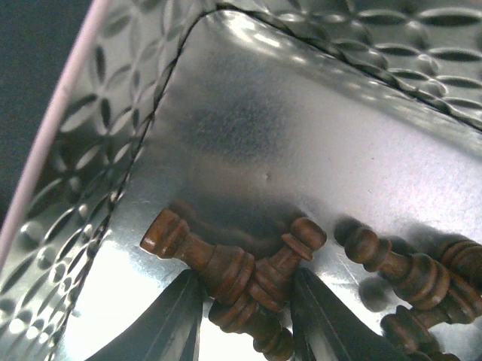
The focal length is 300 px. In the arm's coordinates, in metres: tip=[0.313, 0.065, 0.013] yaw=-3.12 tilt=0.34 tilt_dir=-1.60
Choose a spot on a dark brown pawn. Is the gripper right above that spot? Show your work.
Dark brown pawn: pixel (224, 267)
Where the gripper would land: (246, 283)
Offset right in the image ≈ -0.007 m
Offset up in the image ≈ 0.009 m
Image right, in the arm's axes = (cos(yaw), sin(yaw)) = (cos(-3.12), sin(-3.12)) = (-1.000, -0.022)
Image up, in the arm's axes = (-sin(yaw), cos(yaw)) = (0.022, -1.000)
Move = offset right × image right + offset up × image up = -0.007 × (-1.000, -0.022) + 0.009 × (0.022, -1.000) = (0.007, -0.009) m
New position = tip + move = (0.313, 0.065) + (0.007, -0.009) = (0.320, 0.056) m
Distance to move = √(0.007² + (-0.009)²) = 0.011 m
Lined up (within 0.02 m)? 0.011 < 0.02, so yes
